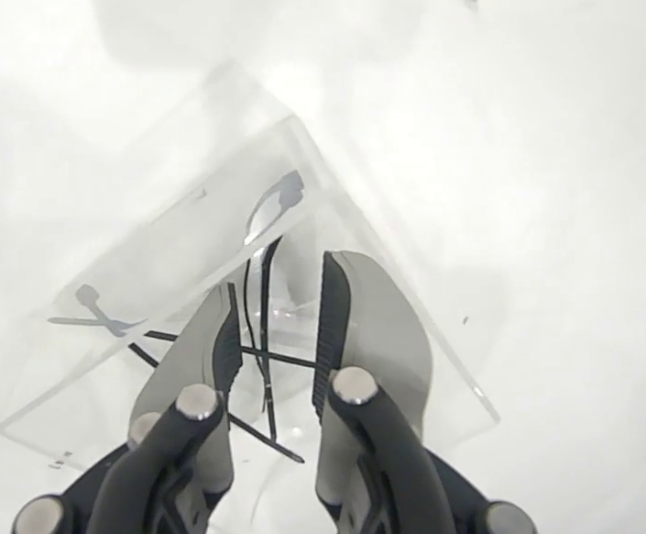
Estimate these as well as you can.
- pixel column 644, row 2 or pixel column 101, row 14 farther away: pixel column 644, row 2
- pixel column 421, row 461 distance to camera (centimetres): 7.5
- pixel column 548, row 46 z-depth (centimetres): 11.0
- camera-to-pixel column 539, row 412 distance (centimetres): 20.4
